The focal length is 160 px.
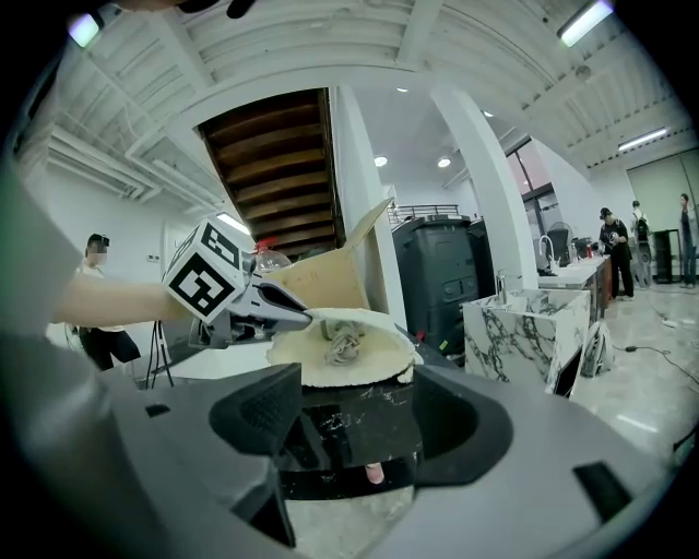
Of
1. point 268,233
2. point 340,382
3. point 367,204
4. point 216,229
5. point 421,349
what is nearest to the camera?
point 216,229

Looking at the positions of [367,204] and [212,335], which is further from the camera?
[367,204]

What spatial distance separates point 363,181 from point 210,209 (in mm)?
2787

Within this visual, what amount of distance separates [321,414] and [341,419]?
2.8 centimetres

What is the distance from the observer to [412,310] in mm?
1077

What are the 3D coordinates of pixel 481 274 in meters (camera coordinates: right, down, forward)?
(0.999, -0.074, 1.100)

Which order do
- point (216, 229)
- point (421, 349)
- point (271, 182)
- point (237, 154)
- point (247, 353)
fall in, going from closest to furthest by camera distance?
point (216, 229)
point (421, 349)
point (247, 353)
point (237, 154)
point (271, 182)

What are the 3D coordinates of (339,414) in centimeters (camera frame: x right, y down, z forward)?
(-1.8, 17.0, 18.2)

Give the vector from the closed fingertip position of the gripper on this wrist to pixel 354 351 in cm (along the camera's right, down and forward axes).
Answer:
(0.9, 6.5, 17.3)

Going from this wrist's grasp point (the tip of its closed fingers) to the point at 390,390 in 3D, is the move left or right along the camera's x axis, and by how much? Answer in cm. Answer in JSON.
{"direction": "right", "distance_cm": 5.6}

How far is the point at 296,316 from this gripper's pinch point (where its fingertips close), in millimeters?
143

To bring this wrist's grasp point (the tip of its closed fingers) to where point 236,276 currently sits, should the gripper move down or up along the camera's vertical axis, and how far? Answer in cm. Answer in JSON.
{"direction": "up", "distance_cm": 6.0}

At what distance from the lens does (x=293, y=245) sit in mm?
2608

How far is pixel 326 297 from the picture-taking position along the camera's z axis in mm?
650

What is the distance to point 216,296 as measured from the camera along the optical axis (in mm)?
135

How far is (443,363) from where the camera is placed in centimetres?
17.3

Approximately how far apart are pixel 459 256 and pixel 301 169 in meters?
1.874

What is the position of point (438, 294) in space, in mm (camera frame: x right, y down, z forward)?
(529, 64, 956)

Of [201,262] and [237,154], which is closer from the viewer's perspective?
[201,262]

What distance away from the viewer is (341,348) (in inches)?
10.66

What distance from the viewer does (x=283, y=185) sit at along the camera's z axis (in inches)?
67.48

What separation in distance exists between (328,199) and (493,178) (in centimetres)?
180.5

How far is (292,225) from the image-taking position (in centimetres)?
218.4

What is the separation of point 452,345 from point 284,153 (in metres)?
2.412

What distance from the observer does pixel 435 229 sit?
0.974 m

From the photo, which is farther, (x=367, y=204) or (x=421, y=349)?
(x=367, y=204)

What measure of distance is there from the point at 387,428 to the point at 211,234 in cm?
32.9
